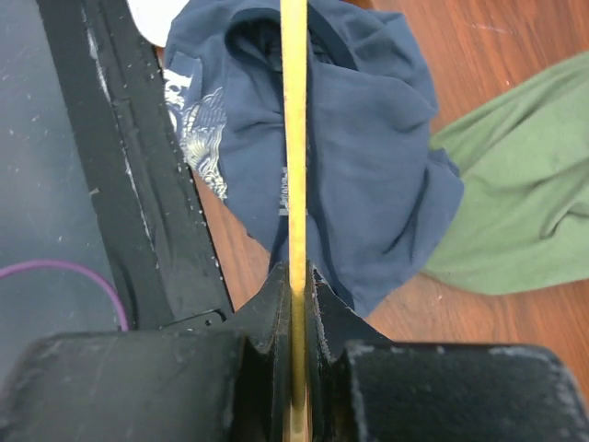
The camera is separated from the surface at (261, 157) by 31cm.
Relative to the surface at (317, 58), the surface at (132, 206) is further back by 5cm.
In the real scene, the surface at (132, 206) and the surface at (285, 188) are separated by 18cm, point to point.
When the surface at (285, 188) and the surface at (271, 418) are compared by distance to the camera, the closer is the surface at (271, 418).
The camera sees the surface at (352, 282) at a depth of 31cm.
